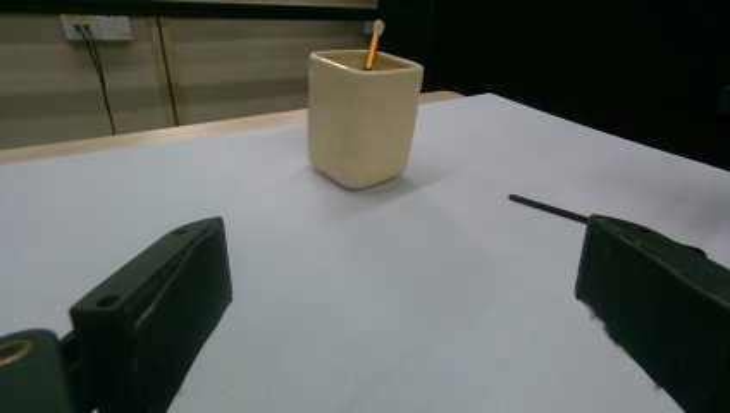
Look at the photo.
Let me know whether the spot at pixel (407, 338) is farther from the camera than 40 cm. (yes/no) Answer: No.
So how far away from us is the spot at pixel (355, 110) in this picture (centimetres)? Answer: 30.2 cm.
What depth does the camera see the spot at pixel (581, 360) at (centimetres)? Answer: 21.1 cm.
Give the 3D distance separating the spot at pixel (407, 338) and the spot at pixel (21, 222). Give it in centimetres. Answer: 28.3 cm.
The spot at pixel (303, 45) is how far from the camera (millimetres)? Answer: 1598 mm.
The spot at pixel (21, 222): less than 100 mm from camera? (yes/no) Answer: No.
